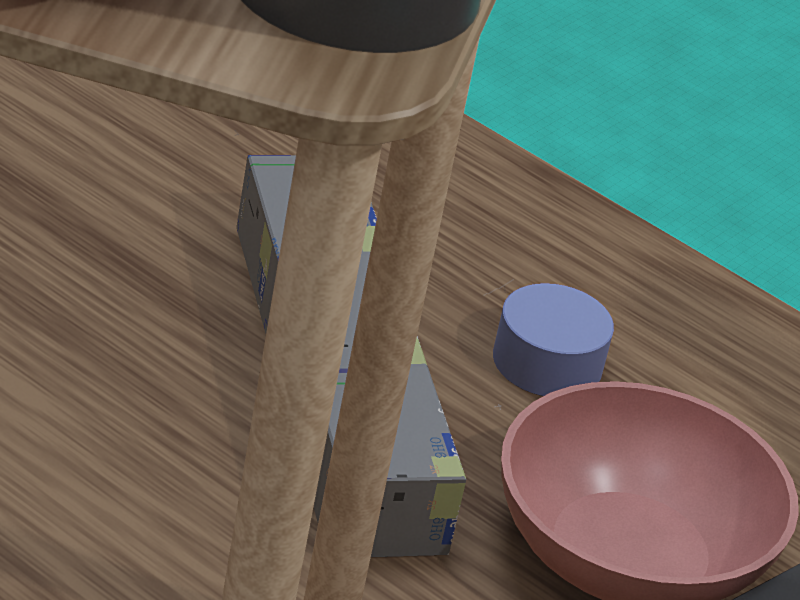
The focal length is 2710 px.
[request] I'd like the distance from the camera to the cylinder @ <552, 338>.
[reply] approx. 102.9 cm
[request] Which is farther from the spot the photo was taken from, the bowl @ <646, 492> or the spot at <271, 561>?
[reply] the bowl @ <646, 492>
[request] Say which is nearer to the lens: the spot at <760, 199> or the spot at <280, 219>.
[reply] the spot at <280, 219>
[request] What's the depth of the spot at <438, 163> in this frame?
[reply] approx. 77.5 cm
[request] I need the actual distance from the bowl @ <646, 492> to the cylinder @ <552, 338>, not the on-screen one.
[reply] approx. 7.4 cm
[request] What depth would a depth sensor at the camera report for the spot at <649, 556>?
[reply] approx. 96.7 cm
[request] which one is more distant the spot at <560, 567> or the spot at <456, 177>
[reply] the spot at <456, 177>
